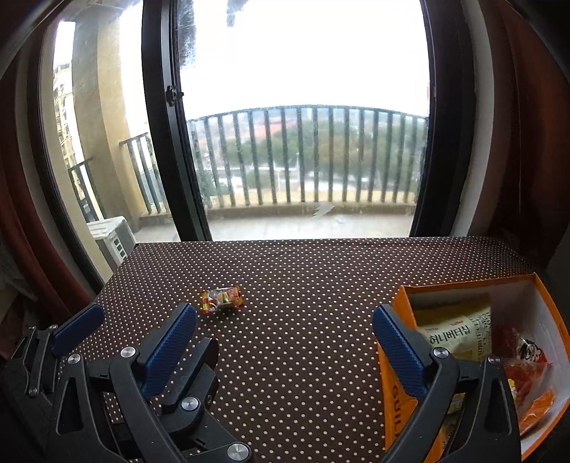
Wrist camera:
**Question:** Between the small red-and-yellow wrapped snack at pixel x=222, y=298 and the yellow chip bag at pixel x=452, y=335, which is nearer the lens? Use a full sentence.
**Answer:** For the yellow chip bag at pixel x=452, y=335 versus the small red-and-yellow wrapped snack at pixel x=222, y=298, closer to the camera is the yellow chip bag.

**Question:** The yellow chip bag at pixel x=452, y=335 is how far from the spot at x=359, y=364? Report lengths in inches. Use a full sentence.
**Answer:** As the crow flies, the spot at x=359, y=364 to the yellow chip bag at pixel x=452, y=335 is 4.7 in.

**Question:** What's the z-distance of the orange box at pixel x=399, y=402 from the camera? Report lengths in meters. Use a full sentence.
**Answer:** The camera is separated from the orange box at pixel x=399, y=402 by 0.143 m.

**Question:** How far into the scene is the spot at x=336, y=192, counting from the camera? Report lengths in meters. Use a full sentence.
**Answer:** In this image, the depth of the spot at x=336, y=192 is roughly 0.610 m.

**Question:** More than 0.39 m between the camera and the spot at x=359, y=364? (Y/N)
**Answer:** N

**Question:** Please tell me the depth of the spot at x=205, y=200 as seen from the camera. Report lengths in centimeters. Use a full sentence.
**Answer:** In camera coordinates, the spot at x=205, y=200 has a depth of 62.9 cm.

